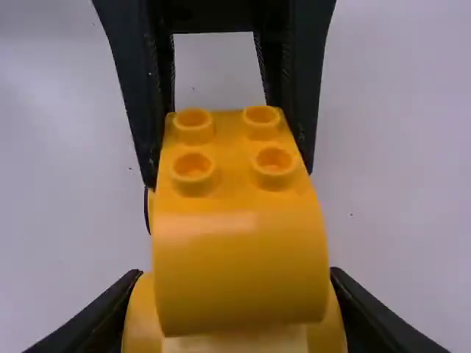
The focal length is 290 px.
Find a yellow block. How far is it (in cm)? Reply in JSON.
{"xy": [241, 261], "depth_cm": 5.5}
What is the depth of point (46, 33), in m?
0.249
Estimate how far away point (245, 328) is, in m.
0.061
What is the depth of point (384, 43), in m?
0.227
